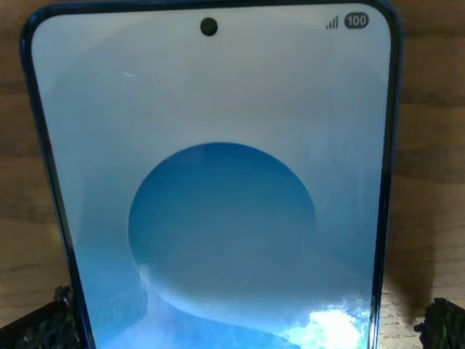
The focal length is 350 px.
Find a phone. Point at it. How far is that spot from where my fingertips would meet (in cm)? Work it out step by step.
Where the fingertips would meet: pixel (252, 321), depth: about 9.5 cm
Phone: pixel (213, 104), depth: about 7.2 cm
Ahead = object depth - fingertip depth = 7.2 - 9.5 = -2.3 cm
Right of the fingertips: about -0.8 cm
Down from the fingertips: about -5.2 cm
Straight-line distance = sqrt(ahead^2 + right^2 + down^2) = sqrt((-2.3)^2 + (-0.8)^2 + (-5.2)^2) = 5.7 cm
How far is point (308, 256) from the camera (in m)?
0.08
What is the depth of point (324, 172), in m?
0.08
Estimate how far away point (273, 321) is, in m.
0.09
